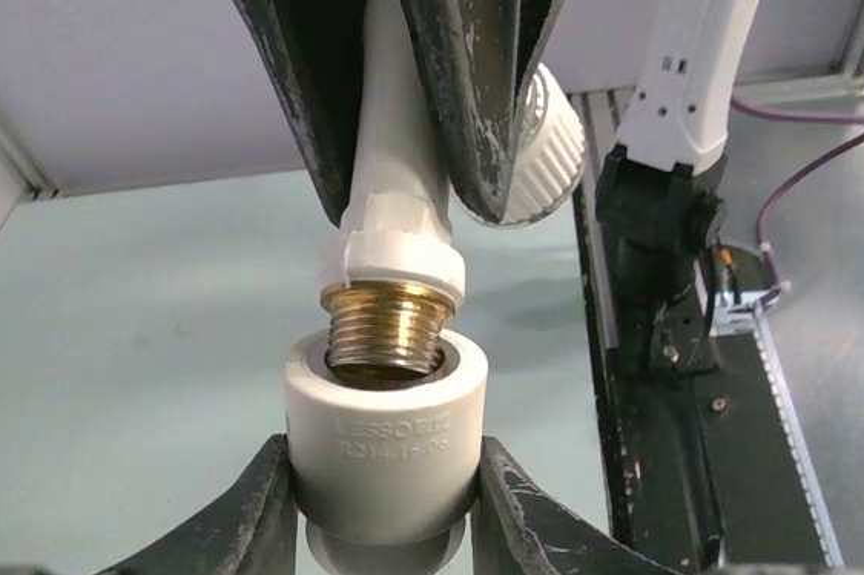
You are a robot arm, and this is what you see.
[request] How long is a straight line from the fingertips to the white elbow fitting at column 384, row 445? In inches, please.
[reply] 1.5
